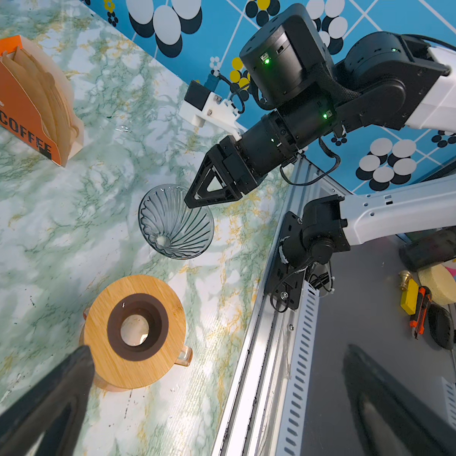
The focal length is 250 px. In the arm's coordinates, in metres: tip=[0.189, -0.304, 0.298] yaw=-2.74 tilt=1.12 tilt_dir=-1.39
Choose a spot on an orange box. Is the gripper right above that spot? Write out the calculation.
Orange box: at (16, 113)
Where the gripper would land: (129, 384)
Error right in the picture ≈ -0.206 m
Error up in the picture ≈ 0.304 m
Picture right, in the arm's axes = (cos(yaw), sin(yaw)) = (cos(-2.74), sin(-2.74)) = (-0.920, -0.391)
Picture up, in the arm's axes = (-sin(yaw), cos(yaw)) = (0.391, -0.920)
Move = error right × picture right + error up × picture up = -0.206 × (-0.920, -0.391) + 0.304 × (0.391, -0.920) = (0.308, -0.199) m
Goal = tip + move = (0.189, -0.304) + (0.308, -0.199) = (0.497, -0.503) m
Distance to move = √(0.308² + (-0.199)²) = 0.367 m
Lined up (within 0.02 m)? 0.367 ≥ 0.02, so no
